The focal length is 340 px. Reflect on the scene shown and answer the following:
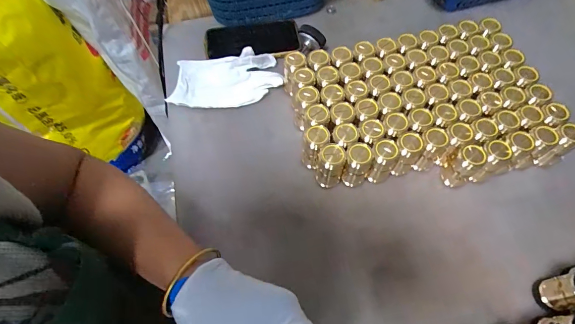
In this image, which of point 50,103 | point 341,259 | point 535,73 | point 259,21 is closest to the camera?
point 341,259

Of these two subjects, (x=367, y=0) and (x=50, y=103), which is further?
(x=50, y=103)

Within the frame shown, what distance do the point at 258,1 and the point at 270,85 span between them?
149mm

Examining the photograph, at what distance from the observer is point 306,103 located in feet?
1.43

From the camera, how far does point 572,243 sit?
1.304 ft

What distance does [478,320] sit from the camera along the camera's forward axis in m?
0.36

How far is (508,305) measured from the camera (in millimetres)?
371

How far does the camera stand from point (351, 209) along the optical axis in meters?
0.43

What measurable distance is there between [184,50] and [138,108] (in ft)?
1.70

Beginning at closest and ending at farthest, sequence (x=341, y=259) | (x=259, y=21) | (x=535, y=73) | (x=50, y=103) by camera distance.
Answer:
(x=341, y=259) < (x=535, y=73) < (x=259, y=21) < (x=50, y=103)

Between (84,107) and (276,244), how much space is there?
676mm

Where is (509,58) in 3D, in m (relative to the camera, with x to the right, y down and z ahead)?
(0.303, -0.142, 0.467)

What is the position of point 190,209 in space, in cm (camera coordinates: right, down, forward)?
(-12.1, 6.0, 42.7)

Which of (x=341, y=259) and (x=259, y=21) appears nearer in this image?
(x=341, y=259)

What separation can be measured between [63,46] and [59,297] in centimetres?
66.5

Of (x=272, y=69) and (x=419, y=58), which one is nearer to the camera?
(x=419, y=58)

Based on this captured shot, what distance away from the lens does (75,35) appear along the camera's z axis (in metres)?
0.78

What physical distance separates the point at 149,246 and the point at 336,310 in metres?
0.22

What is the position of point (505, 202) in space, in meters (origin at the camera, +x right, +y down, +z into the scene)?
(0.269, 0.049, 0.421)

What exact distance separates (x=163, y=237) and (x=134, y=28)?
24.50 inches

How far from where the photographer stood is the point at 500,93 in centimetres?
43.8

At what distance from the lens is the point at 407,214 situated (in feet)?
1.38

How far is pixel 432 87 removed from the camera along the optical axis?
44.3 cm
